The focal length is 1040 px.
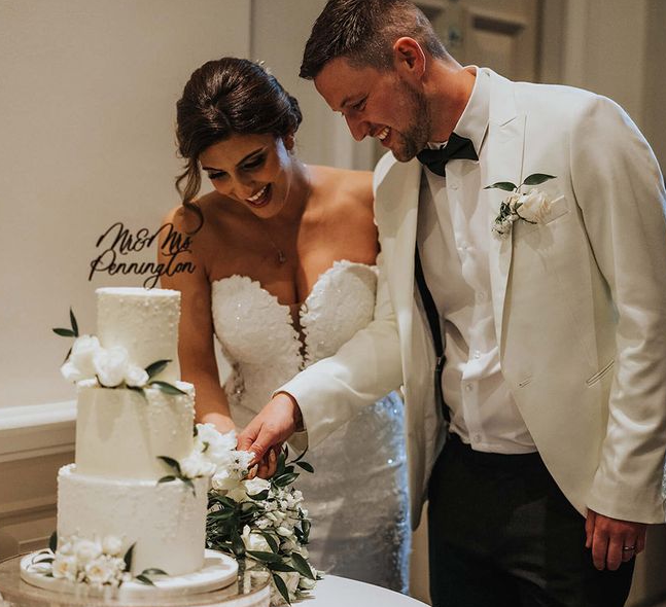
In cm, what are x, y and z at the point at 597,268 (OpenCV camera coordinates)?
(53, -7, 210)

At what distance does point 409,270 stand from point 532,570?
27.5 inches

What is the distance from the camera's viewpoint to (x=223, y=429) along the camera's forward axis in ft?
7.78

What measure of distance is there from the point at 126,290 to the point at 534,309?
0.84 meters

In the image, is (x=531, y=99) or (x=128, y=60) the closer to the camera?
(x=531, y=99)

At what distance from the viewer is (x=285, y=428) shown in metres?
2.24

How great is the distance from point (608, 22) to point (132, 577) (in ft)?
10.6

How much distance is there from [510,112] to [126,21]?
1144mm

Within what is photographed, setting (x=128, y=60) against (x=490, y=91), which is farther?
(x=128, y=60)

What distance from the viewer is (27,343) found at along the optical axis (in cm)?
267

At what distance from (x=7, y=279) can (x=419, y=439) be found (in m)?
1.10

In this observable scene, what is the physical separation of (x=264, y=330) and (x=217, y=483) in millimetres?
630

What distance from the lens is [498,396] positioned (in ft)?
7.26

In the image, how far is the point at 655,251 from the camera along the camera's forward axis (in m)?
2.02

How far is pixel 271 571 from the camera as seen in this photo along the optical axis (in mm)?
1923

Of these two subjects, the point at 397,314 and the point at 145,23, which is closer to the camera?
the point at 397,314

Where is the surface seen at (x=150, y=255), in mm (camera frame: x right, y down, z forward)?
(-508, -133, 2909)

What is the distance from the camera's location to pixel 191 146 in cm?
232

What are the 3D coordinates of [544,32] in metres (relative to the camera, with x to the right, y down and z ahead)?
(0.85, -1.09, 4.19)

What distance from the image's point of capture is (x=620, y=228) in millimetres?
1993

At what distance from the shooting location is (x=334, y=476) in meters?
2.61
